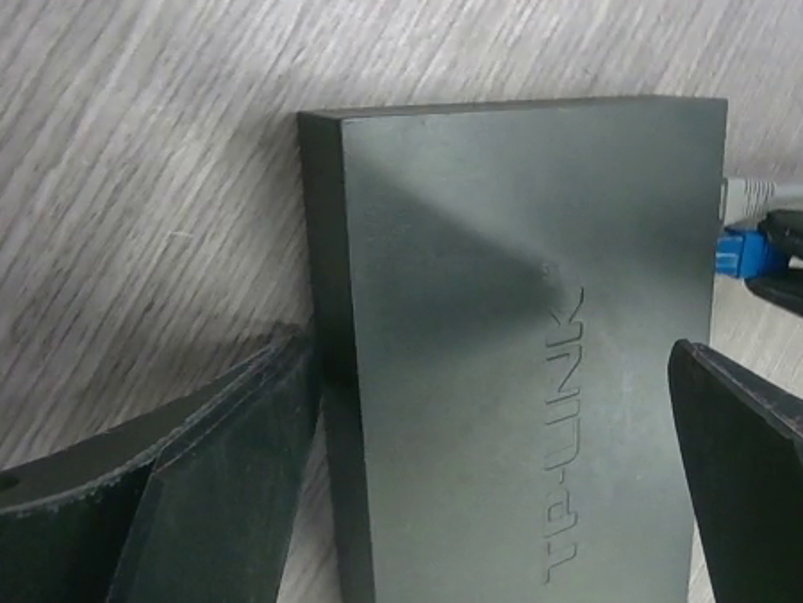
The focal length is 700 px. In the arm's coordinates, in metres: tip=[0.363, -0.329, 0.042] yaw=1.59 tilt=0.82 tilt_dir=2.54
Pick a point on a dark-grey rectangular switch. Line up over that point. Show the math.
Dark-grey rectangular switch: at (513, 256)
Going straight down, the gripper lands at: (492, 350)
Error right in the image ≈ 0.002 m
Error up in the image ≈ 0.021 m
Image right, in the arm's axes = (cos(yaw), sin(yaw)) = (cos(1.59), sin(1.59)) = (-0.019, 1.000)
Image up, in the arm's axes = (-sin(yaw), cos(yaw)) = (-1.000, -0.019)
Move = error right × image right + error up × image up = 0.002 × (-0.019, 1.000) + 0.021 × (-1.000, -0.019) = (-0.021, 0.002) m
Goal = tip + move = (0.363, -0.329) + (-0.021, 0.002) = (0.342, -0.327) m
Distance to move = √((-0.021)² + 0.002²) = 0.021 m
Lined up to begin with (within 0.02 m)? 0.021 ≥ 0.02, so no
